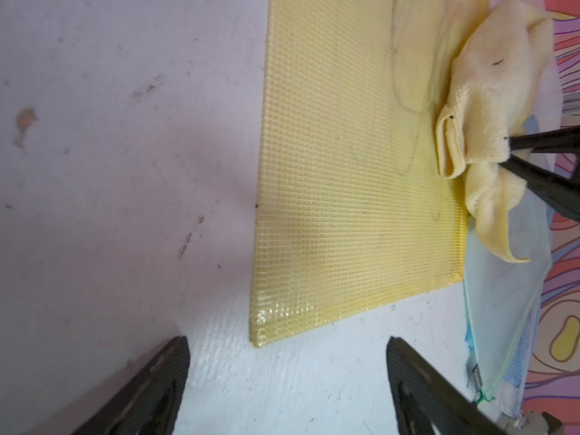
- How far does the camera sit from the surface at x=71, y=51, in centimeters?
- 7.0 cm
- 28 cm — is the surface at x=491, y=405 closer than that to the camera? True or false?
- False
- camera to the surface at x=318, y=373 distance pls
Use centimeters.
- 14.5 cm
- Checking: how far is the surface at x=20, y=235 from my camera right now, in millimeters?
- 67 mm
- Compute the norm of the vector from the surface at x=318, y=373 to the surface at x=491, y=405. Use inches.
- 15.7 in
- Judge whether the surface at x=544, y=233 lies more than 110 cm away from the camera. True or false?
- False
